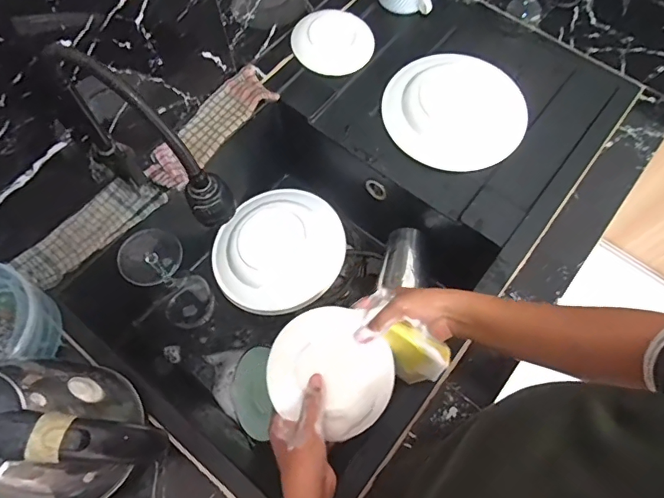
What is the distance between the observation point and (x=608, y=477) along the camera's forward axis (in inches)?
9.55

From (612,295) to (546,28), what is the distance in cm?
104.5

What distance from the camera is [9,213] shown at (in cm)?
66.7

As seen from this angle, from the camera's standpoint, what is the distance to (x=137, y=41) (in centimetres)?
59.4

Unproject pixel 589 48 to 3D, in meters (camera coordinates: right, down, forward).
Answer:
(0.446, -0.346, 0.806)

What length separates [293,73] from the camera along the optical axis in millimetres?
795

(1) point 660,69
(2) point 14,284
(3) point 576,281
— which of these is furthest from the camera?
(3) point 576,281

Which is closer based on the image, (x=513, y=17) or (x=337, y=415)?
(x=337, y=415)

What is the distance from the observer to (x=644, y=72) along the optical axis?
80.8 centimetres

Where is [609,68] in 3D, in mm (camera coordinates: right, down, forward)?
(465, -301, 779)

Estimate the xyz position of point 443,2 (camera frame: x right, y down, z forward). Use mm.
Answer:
(204, -452, 858)

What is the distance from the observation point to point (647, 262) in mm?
1463

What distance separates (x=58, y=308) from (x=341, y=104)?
0.52 meters

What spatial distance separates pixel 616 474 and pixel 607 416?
31mm

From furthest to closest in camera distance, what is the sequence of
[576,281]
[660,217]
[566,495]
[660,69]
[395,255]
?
[576,281] → [660,217] → [660,69] → [395,255] → [566,495]

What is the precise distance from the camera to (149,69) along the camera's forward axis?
631mm

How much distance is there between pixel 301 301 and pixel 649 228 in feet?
3.78

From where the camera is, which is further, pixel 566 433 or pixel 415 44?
pixel 415 44

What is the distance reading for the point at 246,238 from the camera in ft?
2.58

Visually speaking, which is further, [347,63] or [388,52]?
[388,52]

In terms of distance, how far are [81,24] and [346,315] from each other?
0.43 metres

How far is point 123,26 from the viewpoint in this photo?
0.57 m

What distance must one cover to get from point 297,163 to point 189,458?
1.596 feet
